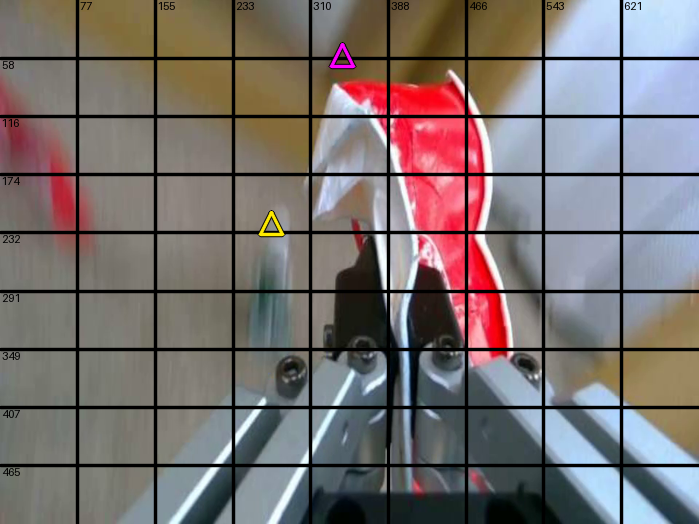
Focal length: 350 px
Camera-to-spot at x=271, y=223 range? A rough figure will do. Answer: 0.57 meters
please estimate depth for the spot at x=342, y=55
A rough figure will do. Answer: 0.87 meters
